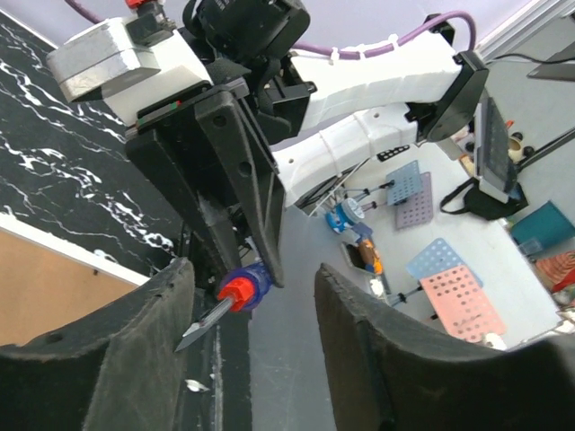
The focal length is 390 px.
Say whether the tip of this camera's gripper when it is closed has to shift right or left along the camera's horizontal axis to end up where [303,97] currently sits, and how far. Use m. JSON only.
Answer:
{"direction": "right", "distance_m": 0.027}

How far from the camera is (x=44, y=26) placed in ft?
1.89

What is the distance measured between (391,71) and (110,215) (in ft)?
1.20

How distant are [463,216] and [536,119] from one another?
87.2cm

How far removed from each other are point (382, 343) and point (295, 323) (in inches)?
22.95

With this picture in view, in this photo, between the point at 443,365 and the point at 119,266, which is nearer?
the point at 443,365

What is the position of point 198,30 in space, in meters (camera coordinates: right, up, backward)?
(-0.065, 0.135, -0.279)

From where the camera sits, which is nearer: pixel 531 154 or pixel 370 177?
pixel 531 154

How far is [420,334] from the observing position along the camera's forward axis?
7.8 centimetres

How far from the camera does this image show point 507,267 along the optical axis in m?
2.29

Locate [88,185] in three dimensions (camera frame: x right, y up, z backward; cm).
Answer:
(-25.3, 3.8, -47.5)

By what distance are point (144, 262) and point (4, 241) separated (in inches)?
6.26

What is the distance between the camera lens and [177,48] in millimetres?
201

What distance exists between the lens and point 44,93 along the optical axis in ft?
1.66

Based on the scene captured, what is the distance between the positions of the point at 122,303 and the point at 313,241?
0.76 metres

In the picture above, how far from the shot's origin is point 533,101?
2766 millimetres

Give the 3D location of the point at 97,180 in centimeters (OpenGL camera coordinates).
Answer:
(-25.0, 4.7, -49.2)

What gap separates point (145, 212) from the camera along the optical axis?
523 millimetres

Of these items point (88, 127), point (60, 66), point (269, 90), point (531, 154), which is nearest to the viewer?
point (60, 66)

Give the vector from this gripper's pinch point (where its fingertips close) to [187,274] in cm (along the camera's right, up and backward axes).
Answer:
(-1.9, 0.0, 2.4)

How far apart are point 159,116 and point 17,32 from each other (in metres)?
0.49

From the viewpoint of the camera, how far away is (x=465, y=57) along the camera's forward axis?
417mm

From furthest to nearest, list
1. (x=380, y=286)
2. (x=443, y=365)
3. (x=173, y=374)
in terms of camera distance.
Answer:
(x=380, y=286), (x=173, y=374), (x=443, y=365)

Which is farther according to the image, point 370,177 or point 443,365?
point 370,177

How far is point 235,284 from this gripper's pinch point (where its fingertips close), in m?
0.06

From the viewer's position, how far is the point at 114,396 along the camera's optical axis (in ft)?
0.21

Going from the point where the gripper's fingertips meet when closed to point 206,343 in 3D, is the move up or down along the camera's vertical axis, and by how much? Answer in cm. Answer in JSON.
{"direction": "down", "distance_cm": 14.1}
